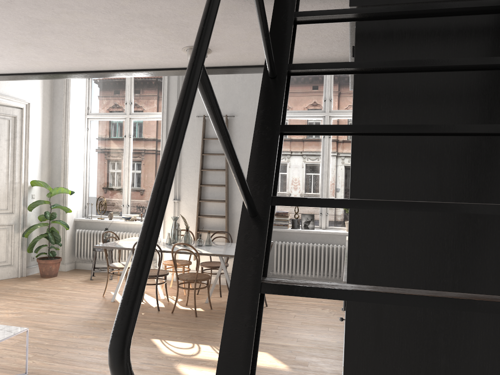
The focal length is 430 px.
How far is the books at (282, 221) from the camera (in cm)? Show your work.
Opposite edges: (274, 220), (289, 221)
Real size ≈ 25.7 cm
Apparent size = √((289 − 274)² + (221 − 220)²) = 15 px
Depth = focal length × real size ÷ apparent size = 430 × 25.7 ÷ 15 = 736.7 cm
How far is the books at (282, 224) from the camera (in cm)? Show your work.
Opposite edges: (273, 224), (288, 224)
Real size ≈ 25.6 cm
Apparent size = 288 − 273 = 15 px
Depth = focal length × real size ÷ apparent size = 430 × 25.6 ÷ 15 = 733.9 cm
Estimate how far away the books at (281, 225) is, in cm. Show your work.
Opposite edges: (273, 224), (288, 225)
Real size ≈ 25.4 cm
Apparent size = √((288 − 273)² + (225 − 224)²) = 15 px
Depth = focal length × real size ÷ apparent size = 430 × 25.4 ÷ 15 = 728.1 cm
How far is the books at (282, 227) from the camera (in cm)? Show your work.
Opposite edges: (273, 227), (288, 227)
Real size ≈ 25.8 cm
Apparent size = 288 − 273 = 15 px
Depth = focal length × real size ÷ apparent size = 430 × 25.8 ÷ 15 = 739.6 cm
